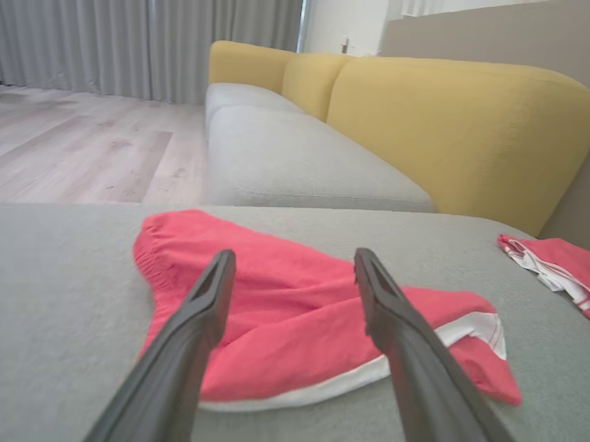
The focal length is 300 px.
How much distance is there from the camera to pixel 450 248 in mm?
431

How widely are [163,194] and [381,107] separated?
95.8cm

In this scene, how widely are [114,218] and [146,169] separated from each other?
128.8 centimetres

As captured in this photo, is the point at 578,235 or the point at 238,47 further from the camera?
the point at 238,47

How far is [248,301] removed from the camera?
0.238 meters

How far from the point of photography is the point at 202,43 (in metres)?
3.180

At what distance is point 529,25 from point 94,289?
1.339 m

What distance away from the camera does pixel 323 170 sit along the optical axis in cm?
74.2

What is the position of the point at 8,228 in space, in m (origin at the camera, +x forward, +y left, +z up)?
(0.313, 0.313, -0.008)

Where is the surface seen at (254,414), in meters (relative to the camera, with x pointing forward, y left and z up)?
(0.188, 0.026, -0.127)

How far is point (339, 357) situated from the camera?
20.9cm

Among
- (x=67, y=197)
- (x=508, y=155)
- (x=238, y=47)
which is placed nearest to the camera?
(x=508, y=155)

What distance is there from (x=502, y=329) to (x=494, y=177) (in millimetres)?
558

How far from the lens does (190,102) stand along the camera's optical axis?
11.183ft

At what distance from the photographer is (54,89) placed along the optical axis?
3034 millimetres

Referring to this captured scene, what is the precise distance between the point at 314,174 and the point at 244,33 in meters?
3.200

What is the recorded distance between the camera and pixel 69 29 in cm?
283.9

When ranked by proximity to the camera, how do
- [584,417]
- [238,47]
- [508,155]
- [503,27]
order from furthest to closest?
1. [238,47]
2. [503,27]
3. [508,155]
4. [584,417]

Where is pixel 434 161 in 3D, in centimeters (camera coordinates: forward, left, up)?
(84.9, -39.1, 16.8)

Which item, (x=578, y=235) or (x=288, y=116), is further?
(x=288, y=116)

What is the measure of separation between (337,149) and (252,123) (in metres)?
0.353

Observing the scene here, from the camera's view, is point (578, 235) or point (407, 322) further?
point (578, 235)

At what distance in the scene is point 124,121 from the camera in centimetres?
226.4
